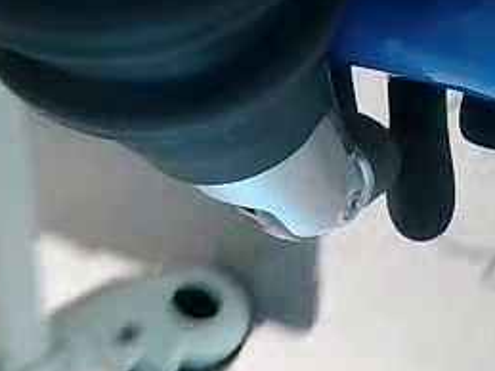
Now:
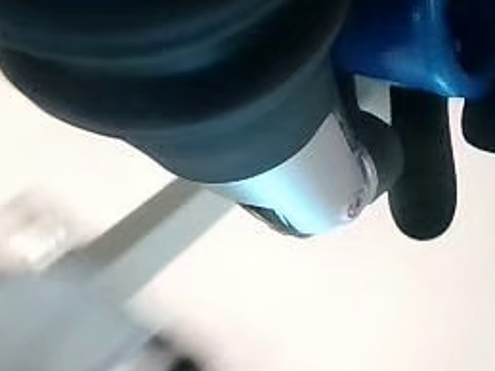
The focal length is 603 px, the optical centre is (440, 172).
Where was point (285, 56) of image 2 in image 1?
on the gripper
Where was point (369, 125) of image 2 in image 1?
on the gripper
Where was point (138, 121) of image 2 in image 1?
on the gripper
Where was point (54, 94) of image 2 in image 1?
on the gripper
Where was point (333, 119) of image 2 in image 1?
on the gripper
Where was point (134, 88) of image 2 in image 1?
on the gripper
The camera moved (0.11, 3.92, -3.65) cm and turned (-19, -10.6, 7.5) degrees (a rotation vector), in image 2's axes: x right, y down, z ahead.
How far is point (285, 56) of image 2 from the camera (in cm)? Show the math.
Same point in image 1: it moves with the camera, so can't triangulate
Estimated depth ~ 6.4 cm
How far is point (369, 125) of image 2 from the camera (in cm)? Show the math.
Same point in image 1: it moves with the camera, so can't triangulate
Estimated depth ~ 9.9 cm
